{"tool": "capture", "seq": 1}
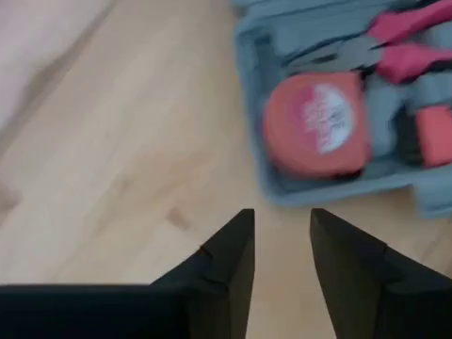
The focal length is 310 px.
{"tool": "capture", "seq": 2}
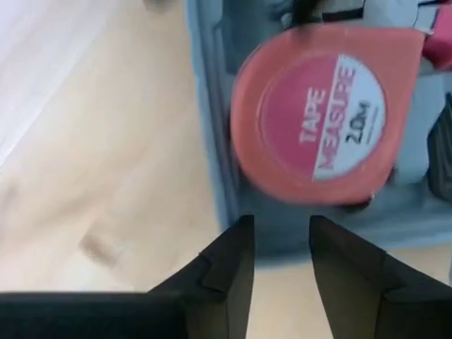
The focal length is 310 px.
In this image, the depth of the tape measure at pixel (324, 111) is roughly 97 mm.
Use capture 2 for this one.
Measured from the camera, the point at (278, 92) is 98 mm away.
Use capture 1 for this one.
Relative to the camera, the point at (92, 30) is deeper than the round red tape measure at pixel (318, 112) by 71 mm.
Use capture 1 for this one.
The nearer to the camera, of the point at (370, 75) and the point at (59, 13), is the point at (370, 75).
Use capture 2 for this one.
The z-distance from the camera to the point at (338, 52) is 94 mm.
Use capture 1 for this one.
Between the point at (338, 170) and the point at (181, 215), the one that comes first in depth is the point at (338, 170).
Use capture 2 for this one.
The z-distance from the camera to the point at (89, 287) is 139 mm.
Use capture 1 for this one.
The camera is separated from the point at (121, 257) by 203 mm.
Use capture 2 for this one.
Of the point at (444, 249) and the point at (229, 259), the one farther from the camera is the point at (444, 249).
